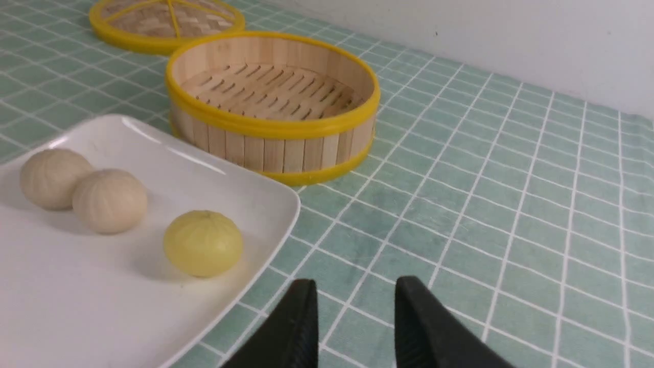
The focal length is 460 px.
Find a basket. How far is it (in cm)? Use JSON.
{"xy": [273, 92], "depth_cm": 54.5}
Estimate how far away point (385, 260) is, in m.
0.39
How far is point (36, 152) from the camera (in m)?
0.41
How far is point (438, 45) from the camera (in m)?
0.78
